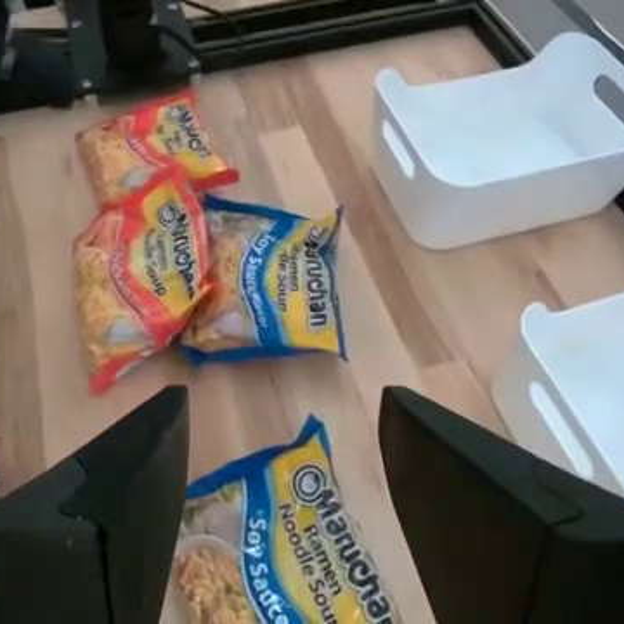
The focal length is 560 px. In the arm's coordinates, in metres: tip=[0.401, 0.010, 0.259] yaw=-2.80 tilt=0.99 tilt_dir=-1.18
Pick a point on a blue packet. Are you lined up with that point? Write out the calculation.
Blue packet: pixel (269, 555)
Going straight down, the gripper lands at: (286, 600)
Offset right in the image ≈ -0.008 m
Offset up in the image ≈ 0.022 m
Image right, in the arm's axes = (cos(yaw), sin(yaw)) = (cos(-2.80), sin(-2.80)) = (-0.942, -0.335)
Image up, in the arm's axes = (-sin(yaw), cos(yaw)) = (0.335, -0.942)
Move = offset right × image right + offset up × image up = -0.008 × (-0.942, -0.335) + 0.022 × (0.335, -0.942) = (0.015, -0.018) m
Target = tip + move = (0.401, 0.010) + (0.015, -0.018) = (0.416, -0.008) m
Length of the move = √(0.015² + (-0.018)²) = 0.023 m
Lined up (within 0.02 m)? 0.023 ≥ 0.02, so no
